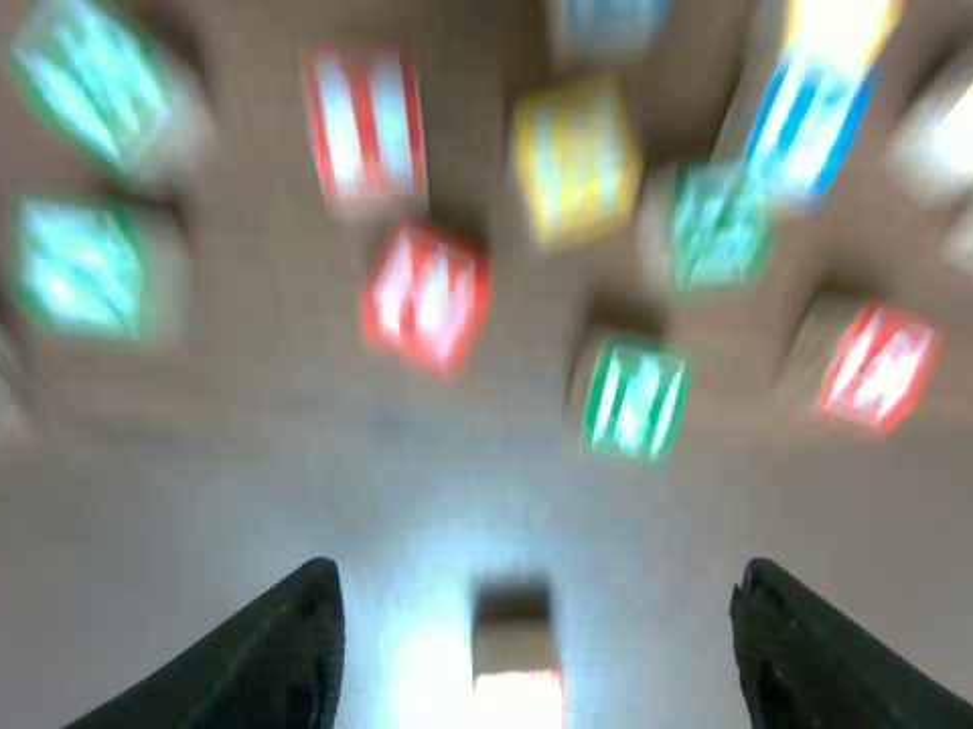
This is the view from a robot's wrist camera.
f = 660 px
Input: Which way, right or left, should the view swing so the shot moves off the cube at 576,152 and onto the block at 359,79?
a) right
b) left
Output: b)
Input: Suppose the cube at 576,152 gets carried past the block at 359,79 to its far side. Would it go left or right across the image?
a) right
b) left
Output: b)
